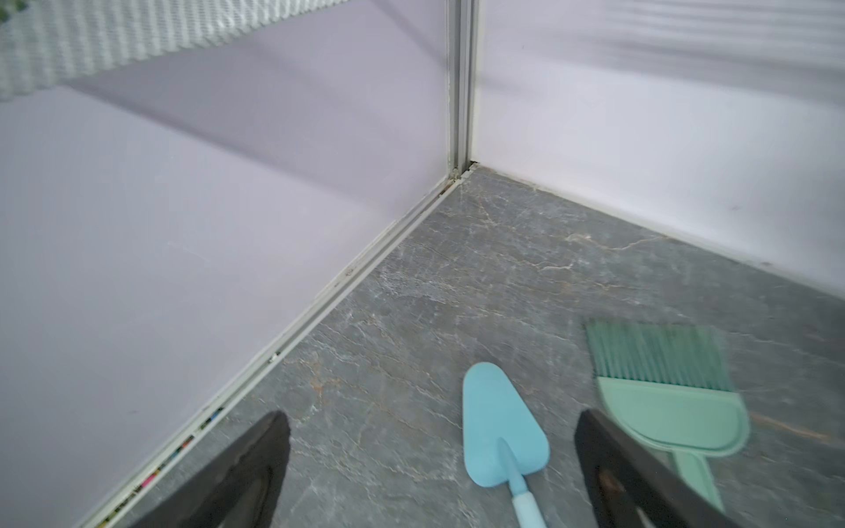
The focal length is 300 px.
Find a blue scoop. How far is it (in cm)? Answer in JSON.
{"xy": [506, 442], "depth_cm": 25.7}
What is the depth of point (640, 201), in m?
0.44
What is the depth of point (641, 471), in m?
0.07
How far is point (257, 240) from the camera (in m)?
0.33
